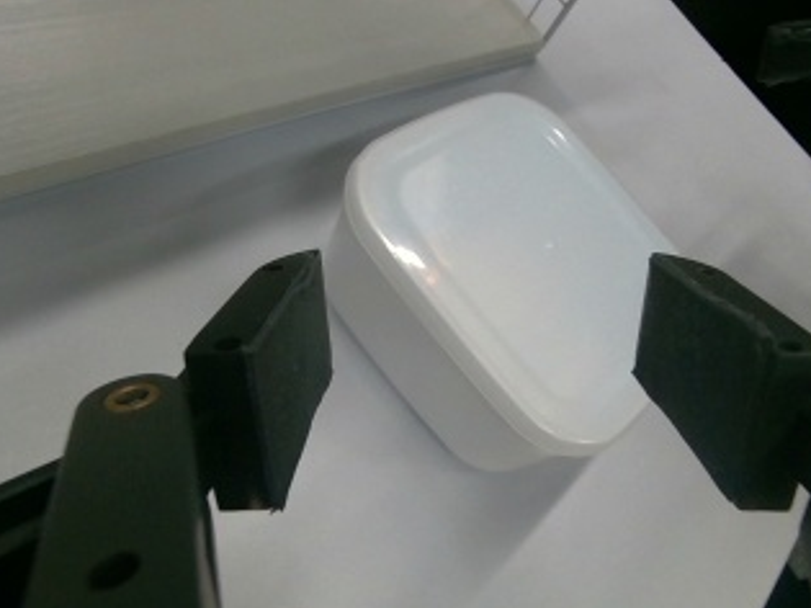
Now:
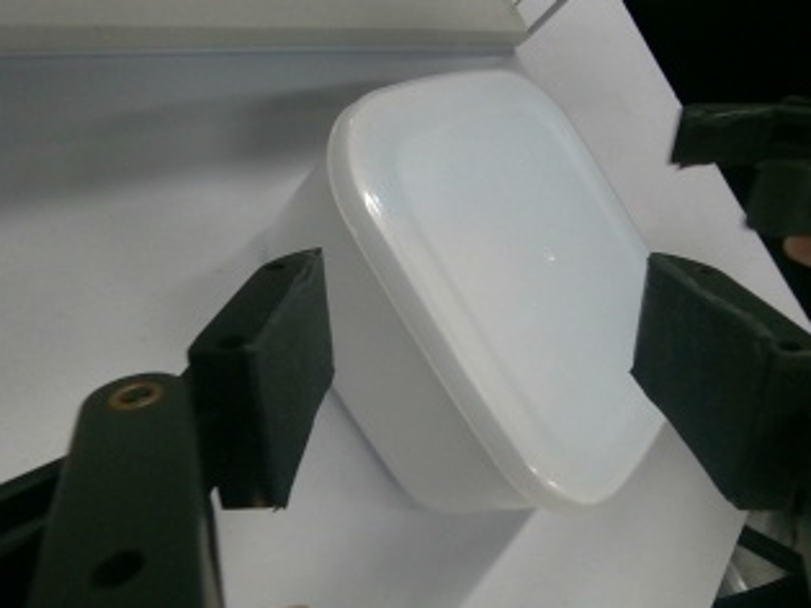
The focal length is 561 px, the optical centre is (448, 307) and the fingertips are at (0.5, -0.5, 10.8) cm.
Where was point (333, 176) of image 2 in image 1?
[349, 211]
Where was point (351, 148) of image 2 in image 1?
[360, 186]
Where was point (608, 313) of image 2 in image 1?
[616, 290]
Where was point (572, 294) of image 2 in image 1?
[577, 279]
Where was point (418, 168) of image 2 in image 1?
[420, 193]
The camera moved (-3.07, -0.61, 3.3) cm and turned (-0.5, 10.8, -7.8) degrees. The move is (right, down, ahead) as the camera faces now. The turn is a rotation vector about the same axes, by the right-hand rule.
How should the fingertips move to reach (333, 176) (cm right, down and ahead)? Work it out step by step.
Match in image 1: (349, 211)
Lens distortion: small
Corrected for the turn = (349, 211) rotated by (0.5, -10.8, 7.8) degrees = (250, 180)
Disparity in x = 250 − 333 = -83 px
Pixels from centre = 250 − 448 = -198 px
Depth = (focal length × move right − pixels from centre × move ahead) ÷ disparity = (561 × (-3.07) − (-198) × 3.3) ÷ (-83) = (-1722.27 − (-653.4)) ÷ (-83) = -1068.87 ÷ (-83) = 12.9 cm
Right of the camera = (x − centre x) × depth ÷ focal length = (333 − 448) × 12.9 ÷ 561 = -2.6 cm
Down from the camera = (y − centre y) × depth ÷ focal length = (176 − 307) × 12.9 ÷ 561 = -3.0 cm
From the fingertips = (right, down, depth) − fingertips = (-2.6, -3.0, 12.9) − (0.5, -0.5, 10.8) = (-3.1, -2.5, 2.1) cm
Between the fingers? no
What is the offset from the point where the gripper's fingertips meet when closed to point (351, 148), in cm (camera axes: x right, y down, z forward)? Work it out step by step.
Match in image 1: (360, 186)
Lens distortion: small
Corrected for the turn = (360, 186) rotated by (0.5, -10.8, 7.8) degrees = (266, 156)
Disparity in x = 266 − 351 = -85 px
Pixels from centre = 266 − 448 = -182 px
Depth = (focal length × move right − pixels from centre × move ahead) ÷ disparity = (561 × (-3.07) − (-182) × 3.3) ÷ (-85) = (-1722.27 − (-600.6)) ÷ (-85) = -1121.67 ÷ (-85) = 13.2 cm
Right of the camera = (x − centre x) × depth ÷ focal length = (351 − 448) × 13.2 ÷ 561 = -2.3 cm
Down from the camera = (y − centre y) × depth ÷ focal length = (148 − 307) × 13.2 ÷ 561 = -3.7 cm
From the fingertips = (right, down, depth) − fingertips = (-2.3, -3.7, 13.2) − (0.5, -0.5, 10.8) = (-2.8, -3.2, 2.4) cm
Between the fingers? no
